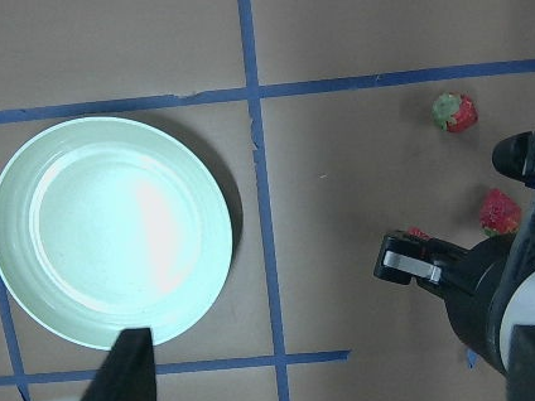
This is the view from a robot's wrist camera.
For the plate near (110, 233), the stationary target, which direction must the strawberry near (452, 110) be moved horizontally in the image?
left
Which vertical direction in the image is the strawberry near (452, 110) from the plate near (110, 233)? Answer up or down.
up
